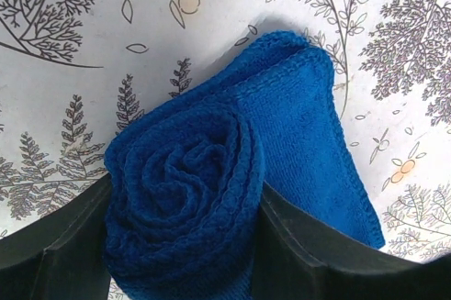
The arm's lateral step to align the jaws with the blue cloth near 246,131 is 21 mm to the right.
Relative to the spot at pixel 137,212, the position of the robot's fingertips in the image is higher.
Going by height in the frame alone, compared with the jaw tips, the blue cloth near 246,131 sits higher.
